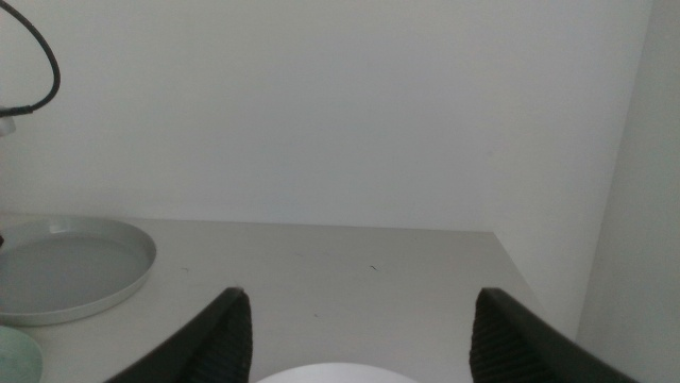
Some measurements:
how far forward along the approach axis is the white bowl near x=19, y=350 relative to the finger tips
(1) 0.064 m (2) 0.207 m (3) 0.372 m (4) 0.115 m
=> 2
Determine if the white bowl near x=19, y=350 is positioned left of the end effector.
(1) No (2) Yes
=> 2
